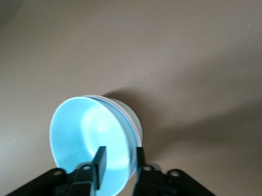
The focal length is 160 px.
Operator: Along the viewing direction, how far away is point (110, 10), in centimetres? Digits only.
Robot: 21.7
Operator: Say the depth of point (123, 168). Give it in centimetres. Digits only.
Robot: 20.0
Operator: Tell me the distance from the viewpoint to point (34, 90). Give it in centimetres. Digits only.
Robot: 27.8
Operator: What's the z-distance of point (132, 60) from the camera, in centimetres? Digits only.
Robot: 21.5
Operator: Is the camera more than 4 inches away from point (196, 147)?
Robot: Yes
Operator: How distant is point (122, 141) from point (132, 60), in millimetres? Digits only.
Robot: 109
